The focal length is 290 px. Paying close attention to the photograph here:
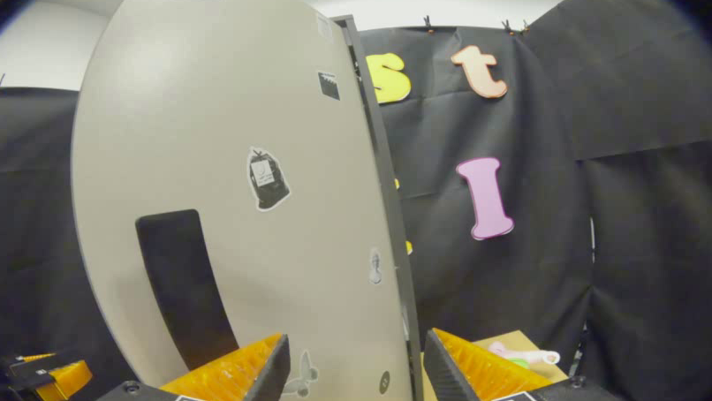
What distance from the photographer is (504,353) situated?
0.540m

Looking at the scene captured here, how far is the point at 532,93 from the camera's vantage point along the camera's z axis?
2.589 feet

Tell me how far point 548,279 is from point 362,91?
2.879 ft

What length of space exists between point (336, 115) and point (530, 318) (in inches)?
37.89

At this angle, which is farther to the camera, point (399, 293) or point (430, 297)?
point (430, 297)

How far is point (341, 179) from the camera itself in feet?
1.003

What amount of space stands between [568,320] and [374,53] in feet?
4.270

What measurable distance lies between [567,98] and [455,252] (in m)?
0.734

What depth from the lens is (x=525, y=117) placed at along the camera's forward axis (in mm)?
797

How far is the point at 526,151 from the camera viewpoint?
2.611ft

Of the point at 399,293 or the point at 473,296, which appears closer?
the point at 399,293

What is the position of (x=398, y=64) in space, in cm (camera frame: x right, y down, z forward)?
(15.0, -54.4, 88.2)

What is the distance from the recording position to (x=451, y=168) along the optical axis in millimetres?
852

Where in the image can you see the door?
(240,203)

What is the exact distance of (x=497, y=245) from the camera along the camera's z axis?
0.812 metres

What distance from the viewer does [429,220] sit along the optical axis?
2.828ft

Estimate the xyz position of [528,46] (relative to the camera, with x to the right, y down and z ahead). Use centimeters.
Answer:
(66.0, -69.6, 78.9)
